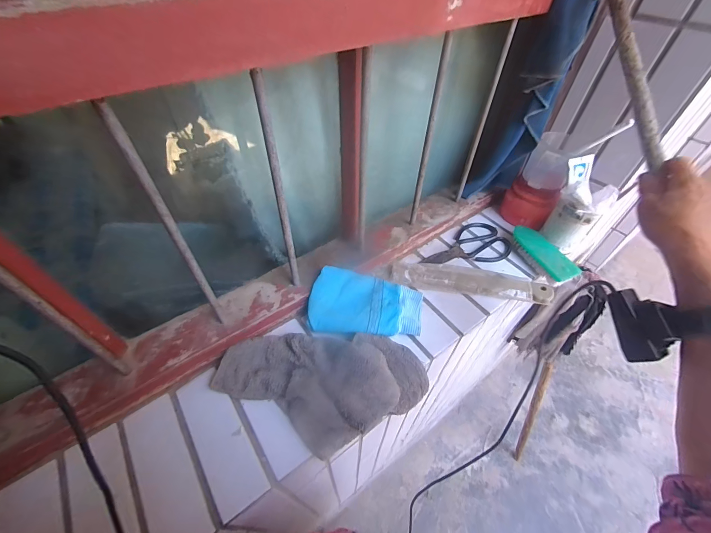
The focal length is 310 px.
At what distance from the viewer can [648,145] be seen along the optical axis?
0.351 m

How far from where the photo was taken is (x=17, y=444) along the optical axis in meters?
0.366

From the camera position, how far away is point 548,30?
44.9 cm

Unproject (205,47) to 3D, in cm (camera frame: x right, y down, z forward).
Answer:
(-11.0, -16.2, 22.9)

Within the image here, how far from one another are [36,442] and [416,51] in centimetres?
72.6

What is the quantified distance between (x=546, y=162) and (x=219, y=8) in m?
0.557

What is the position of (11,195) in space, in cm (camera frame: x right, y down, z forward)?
(-98.7, -20.5, 89.2)

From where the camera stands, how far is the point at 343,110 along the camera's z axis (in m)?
0.417

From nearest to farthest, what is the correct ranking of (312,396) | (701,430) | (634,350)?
(701,430) < (634,350) < (312,396)

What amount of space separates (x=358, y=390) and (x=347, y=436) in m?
0.066

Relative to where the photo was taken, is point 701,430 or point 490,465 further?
point 490,465

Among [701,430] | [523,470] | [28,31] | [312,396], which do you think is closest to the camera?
[28,31]

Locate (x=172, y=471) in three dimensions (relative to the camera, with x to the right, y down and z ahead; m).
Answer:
(-0.363, 0.406, 0.617)

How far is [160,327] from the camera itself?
467mm

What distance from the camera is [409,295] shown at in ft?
1.763

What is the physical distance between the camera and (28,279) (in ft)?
1.069

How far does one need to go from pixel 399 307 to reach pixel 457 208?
0.937 feet

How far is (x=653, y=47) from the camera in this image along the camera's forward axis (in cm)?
47.1

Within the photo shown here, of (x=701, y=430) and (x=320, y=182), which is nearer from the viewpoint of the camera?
(x=701, y=430)

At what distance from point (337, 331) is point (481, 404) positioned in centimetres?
146.5

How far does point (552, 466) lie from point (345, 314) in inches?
63.57

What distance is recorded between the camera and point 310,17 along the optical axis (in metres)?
0.262

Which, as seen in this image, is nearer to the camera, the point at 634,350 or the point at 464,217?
the point at 634,350
